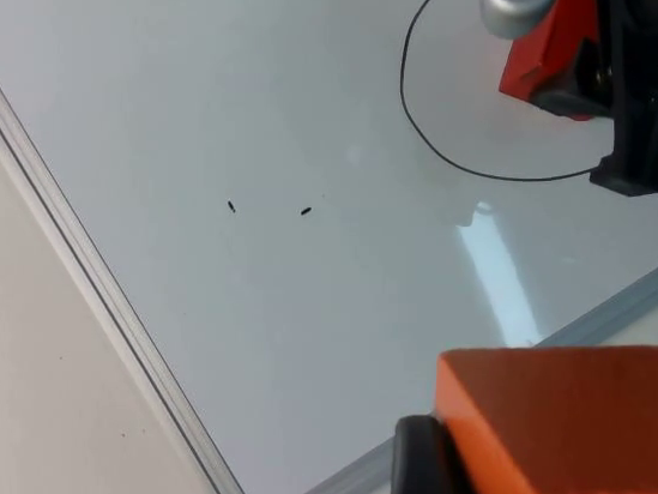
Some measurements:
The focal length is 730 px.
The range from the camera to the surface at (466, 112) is 39.4 centimetres.
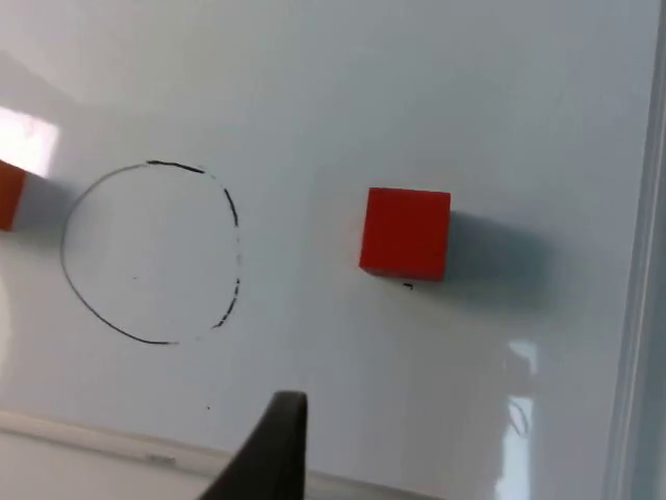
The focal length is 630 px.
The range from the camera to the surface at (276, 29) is 47.0 centimetres.
